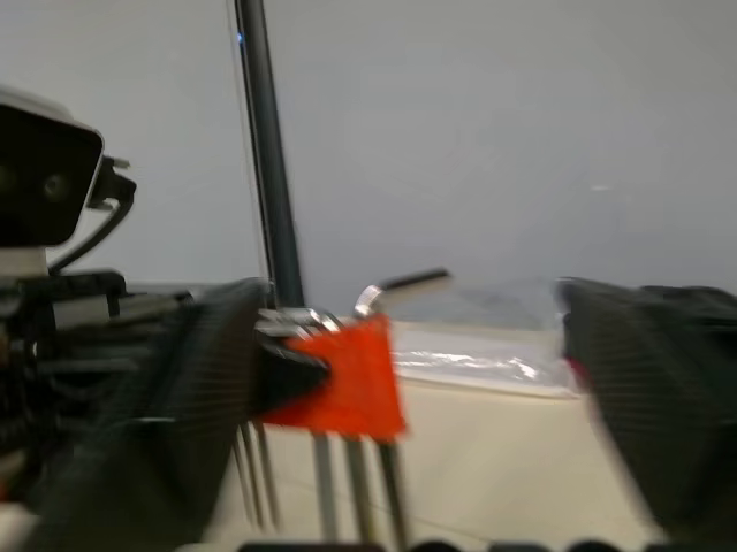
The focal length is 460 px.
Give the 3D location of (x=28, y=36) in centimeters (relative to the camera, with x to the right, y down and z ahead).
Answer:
(-62.9, -45.1, 84.8)

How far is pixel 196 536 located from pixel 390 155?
2.599ft

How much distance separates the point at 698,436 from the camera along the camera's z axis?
0.06 meters

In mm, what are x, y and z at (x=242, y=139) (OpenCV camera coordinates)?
(-241, -273, 910)

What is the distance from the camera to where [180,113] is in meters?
0.89

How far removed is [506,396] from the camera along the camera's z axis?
434 mm

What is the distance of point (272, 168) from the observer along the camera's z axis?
0.93 m

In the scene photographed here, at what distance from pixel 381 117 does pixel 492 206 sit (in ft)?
0.81

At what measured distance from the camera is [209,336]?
7.1cm

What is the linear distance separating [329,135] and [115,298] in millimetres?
755

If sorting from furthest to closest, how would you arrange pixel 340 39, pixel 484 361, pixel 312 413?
pixel 340 39
pixel 484 361
pixel 312 413

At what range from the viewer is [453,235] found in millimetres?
816

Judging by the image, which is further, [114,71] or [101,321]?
[114,71]

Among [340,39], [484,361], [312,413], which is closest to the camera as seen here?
[312,413]

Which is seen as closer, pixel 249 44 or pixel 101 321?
pixel 101 321

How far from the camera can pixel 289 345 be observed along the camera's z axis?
0.12 meters

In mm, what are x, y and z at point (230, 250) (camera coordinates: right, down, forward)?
(-295, -57, 1018)

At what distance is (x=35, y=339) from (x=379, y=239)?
775 millimetres

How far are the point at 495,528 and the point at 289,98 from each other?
0.79 meters

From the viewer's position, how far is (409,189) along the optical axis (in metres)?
0.82

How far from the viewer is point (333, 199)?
2.920 ft

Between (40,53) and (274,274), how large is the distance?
614 mm

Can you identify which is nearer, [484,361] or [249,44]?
[484,361]
